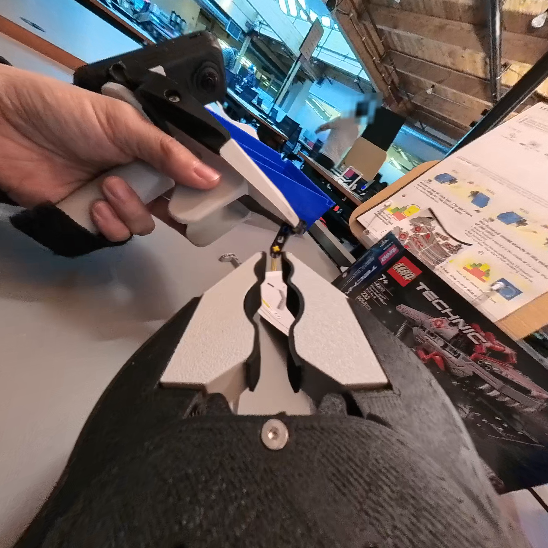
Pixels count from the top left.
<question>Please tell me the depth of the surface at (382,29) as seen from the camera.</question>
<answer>Its depth is about 184.9 inches.</answer>
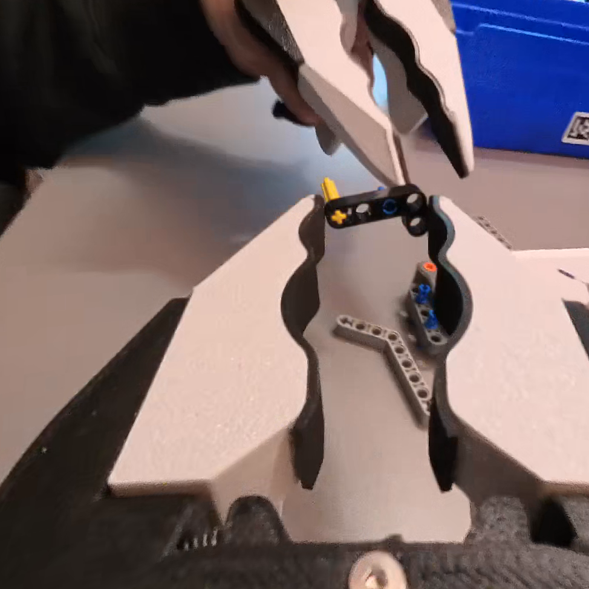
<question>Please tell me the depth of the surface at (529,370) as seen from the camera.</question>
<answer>Its depth is about 2.9 inches.</answer>
